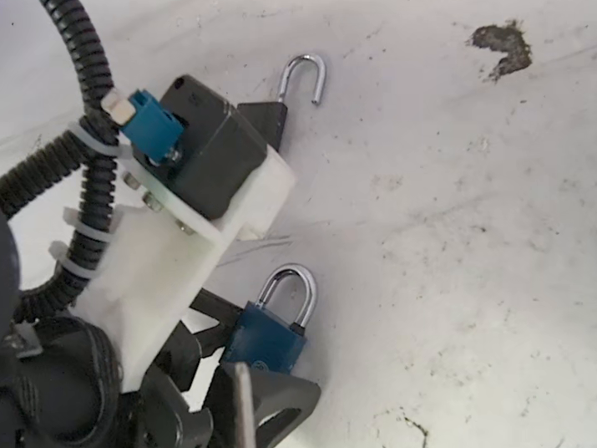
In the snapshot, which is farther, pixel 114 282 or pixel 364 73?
pixel 364 73

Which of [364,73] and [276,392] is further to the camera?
[364,73]

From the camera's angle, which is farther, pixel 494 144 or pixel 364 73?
pixel 364 73

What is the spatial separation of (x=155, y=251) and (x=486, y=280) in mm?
140

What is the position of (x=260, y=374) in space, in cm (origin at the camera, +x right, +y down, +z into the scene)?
(-1.6, 5.6, 21.9)

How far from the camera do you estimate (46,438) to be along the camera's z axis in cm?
16.6

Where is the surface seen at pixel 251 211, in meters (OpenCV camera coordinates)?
(-0.016, -0.004, 0.187)

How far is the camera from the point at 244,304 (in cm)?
30.4

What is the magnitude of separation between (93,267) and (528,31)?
212 millimetres

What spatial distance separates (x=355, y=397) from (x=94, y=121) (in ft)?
0.536

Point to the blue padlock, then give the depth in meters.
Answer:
(272, 330), 0.266 meters

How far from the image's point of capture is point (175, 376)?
20.1 cm

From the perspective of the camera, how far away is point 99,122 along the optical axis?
0.535ft

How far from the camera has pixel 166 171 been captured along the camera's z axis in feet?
0.572

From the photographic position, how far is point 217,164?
0.571ft

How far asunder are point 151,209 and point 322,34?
0.613 feet

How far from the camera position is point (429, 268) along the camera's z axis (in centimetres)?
25.7

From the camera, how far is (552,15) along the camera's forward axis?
263 millimetres
